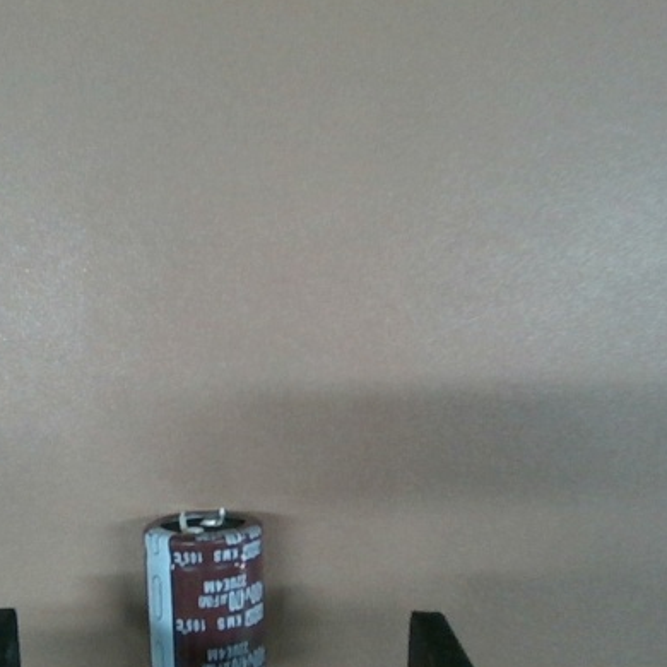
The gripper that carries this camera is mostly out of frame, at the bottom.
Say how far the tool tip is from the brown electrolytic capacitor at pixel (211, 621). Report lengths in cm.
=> 1.2cm
